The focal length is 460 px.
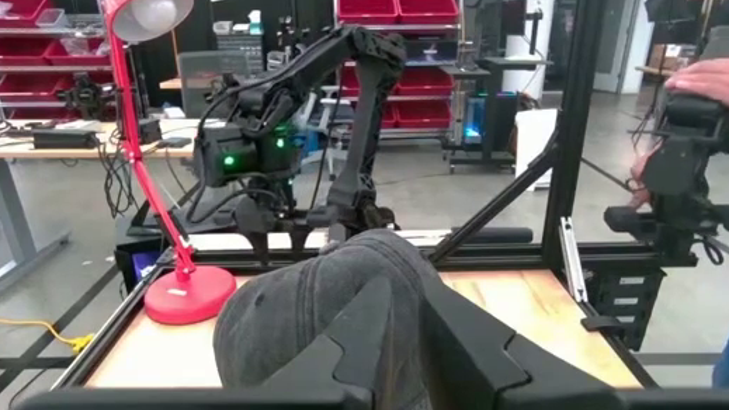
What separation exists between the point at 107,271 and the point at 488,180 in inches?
111.90

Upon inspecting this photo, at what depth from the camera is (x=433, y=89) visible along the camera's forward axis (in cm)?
398.9

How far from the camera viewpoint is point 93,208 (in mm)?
3406

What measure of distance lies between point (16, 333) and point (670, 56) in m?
5.65

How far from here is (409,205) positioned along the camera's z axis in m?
3.28

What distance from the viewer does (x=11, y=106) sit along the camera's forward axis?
11.826 ft

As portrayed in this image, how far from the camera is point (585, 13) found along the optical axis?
0.68 meters

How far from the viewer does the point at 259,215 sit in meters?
0.62

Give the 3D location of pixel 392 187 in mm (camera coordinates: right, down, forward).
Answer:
(224, -138, 3660)

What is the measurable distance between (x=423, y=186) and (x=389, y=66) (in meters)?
2.98

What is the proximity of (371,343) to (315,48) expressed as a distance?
66.1 cm

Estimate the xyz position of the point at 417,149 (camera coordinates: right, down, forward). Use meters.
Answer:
(0.543, -0.562, 4.669)

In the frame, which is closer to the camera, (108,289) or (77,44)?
(108,289)

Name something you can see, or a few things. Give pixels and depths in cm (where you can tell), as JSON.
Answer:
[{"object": "red lamp", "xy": [186, 298], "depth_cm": 72.3}, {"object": "grey hat", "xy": [320, 316]}]

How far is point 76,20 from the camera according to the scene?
3744 mm

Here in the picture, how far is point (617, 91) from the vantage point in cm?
513.2

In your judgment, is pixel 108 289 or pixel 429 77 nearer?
pixel 108 289

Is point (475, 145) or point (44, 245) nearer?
point (44, 245)
